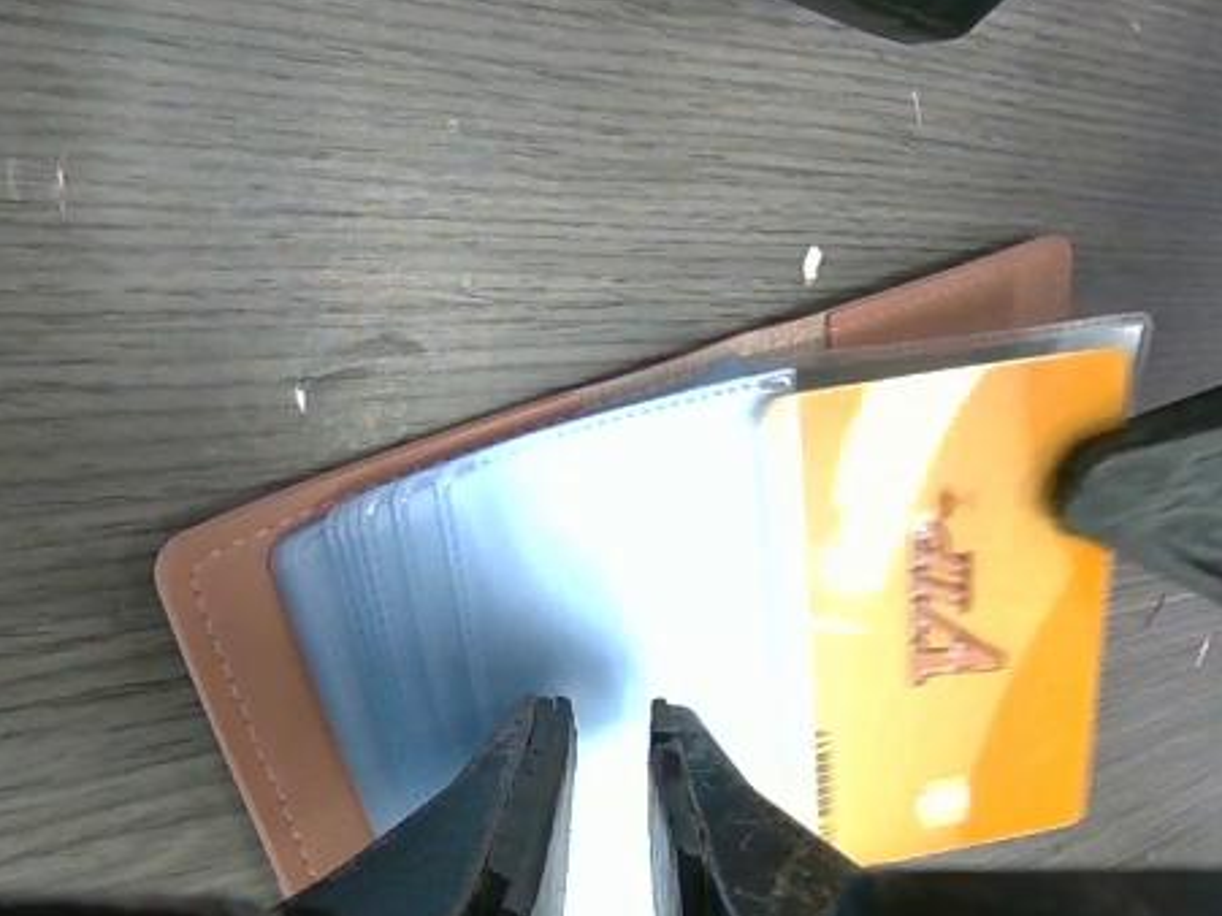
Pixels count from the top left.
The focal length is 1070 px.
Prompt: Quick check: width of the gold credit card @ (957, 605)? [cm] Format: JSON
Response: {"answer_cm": 4.9}

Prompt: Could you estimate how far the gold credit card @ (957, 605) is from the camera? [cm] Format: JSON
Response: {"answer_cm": 16.4}

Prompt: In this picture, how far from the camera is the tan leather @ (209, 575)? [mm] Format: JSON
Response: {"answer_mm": 123}

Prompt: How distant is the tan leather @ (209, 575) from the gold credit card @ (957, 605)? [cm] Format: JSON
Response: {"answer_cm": 10.8}

